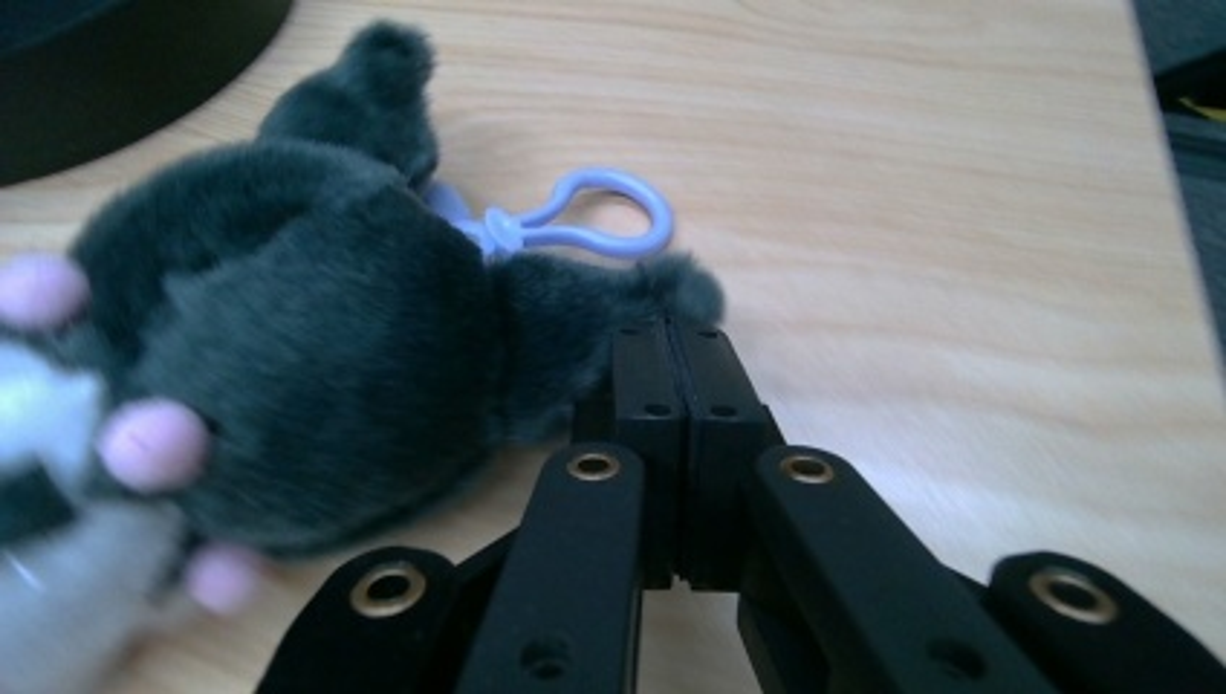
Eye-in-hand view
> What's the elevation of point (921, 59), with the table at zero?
~0.000 m
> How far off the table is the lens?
~0.111 m
